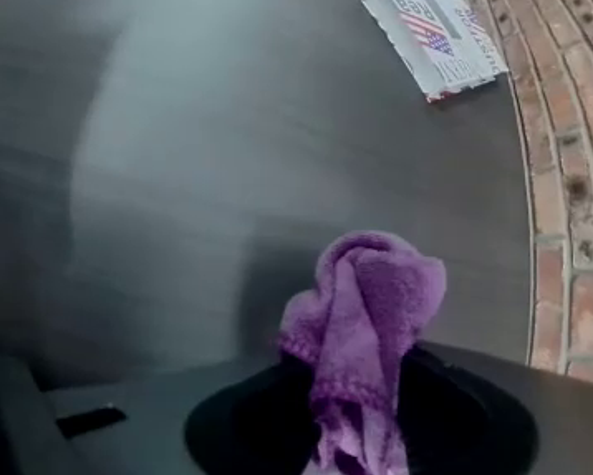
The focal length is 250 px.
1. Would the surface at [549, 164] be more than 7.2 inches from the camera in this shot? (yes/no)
yes
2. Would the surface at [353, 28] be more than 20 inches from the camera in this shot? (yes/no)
no
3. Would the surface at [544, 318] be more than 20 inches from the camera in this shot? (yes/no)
no
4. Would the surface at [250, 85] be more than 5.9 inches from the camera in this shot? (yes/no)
yes
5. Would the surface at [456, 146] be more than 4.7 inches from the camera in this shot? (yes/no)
yes
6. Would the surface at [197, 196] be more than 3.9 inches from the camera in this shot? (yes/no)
yes
